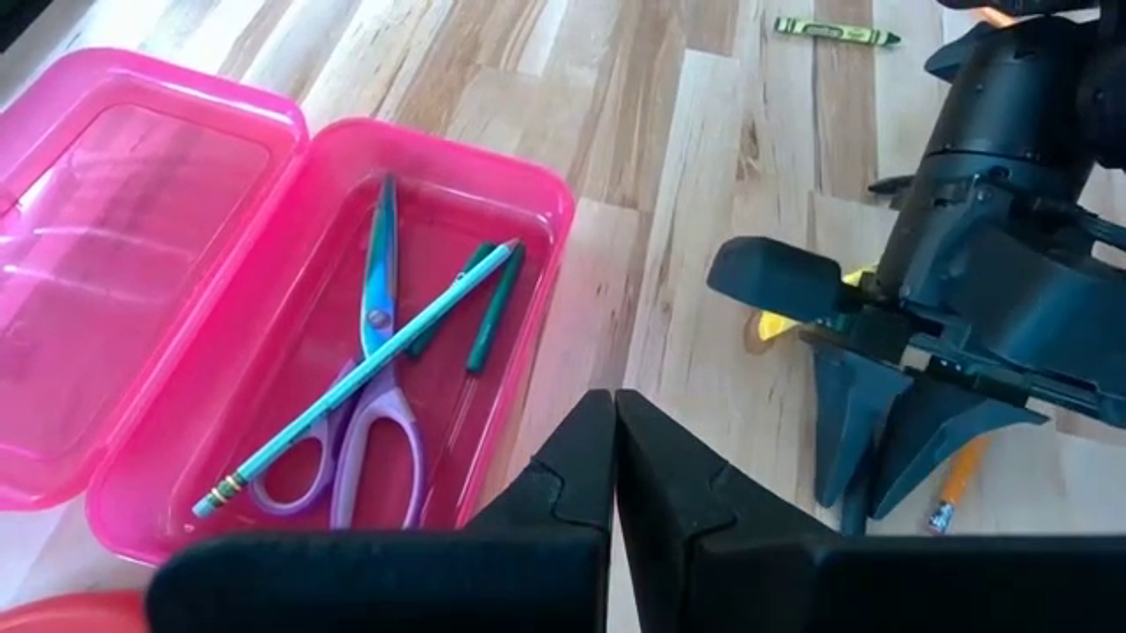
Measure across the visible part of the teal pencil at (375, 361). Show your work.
Physical size ≈ 19.5 cm
Opposite edges: (195, 516), (516, 241)
Size in the image = √((516 - 195)² + (516 - 241)²) = 423 px
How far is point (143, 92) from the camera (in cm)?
34.2
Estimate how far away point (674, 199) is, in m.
0.342
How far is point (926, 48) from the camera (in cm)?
42.0
